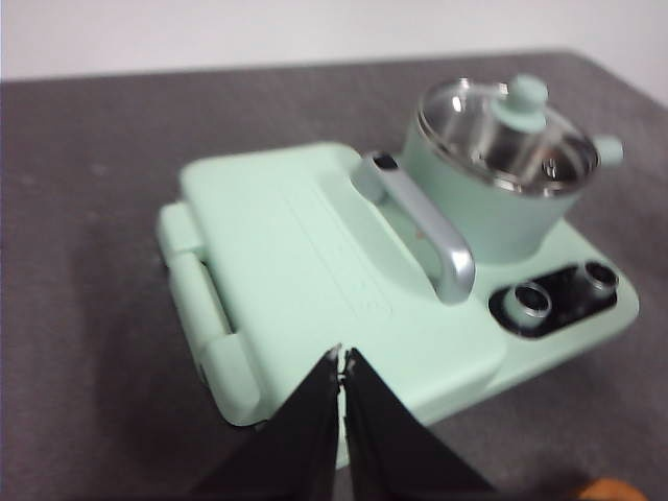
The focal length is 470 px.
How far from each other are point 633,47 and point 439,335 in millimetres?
1141

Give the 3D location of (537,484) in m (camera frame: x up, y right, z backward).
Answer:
(-0.171, 0.142, -0.348)

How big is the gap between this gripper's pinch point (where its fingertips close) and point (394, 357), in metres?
0.178

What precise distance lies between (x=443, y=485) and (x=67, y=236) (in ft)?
1.445

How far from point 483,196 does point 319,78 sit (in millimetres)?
436

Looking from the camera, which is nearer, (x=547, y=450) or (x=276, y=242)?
(x=276, y=242)

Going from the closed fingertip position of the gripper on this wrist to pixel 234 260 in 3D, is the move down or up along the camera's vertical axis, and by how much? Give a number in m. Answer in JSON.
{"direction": "up", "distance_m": 0.023}

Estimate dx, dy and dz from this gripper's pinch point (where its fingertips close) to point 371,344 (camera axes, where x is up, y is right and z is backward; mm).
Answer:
(-30, 17, -175)

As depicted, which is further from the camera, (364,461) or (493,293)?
(493,293)

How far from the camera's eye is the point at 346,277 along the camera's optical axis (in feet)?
1.092

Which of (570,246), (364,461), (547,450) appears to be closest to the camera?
(364,461)

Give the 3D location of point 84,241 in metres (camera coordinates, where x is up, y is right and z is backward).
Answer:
(0.008, -0.228, -0.422)

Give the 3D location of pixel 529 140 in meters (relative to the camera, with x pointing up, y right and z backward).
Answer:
(0.091, 0.155, -0.393)

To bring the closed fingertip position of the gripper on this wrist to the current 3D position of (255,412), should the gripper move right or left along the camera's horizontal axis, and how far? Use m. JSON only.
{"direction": "left", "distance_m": 0.051}

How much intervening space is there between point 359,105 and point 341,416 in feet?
1.882

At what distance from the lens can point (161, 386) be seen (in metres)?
0.346

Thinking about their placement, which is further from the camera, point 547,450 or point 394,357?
point 547,450

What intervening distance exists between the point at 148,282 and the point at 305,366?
0.638 feet

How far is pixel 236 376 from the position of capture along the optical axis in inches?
10.96

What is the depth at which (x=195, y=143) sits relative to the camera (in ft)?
1.792

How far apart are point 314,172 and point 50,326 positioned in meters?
0.239

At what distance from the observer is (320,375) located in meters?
0.104

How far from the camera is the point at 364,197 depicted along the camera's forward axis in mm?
394

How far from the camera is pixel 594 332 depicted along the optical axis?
0.381m

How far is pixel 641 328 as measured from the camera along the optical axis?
0.475 metres

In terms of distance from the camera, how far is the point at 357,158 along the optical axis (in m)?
0.436

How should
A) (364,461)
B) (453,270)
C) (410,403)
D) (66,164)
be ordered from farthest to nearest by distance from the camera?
(66,164) → (453,270) → (410,403) → (364,461)
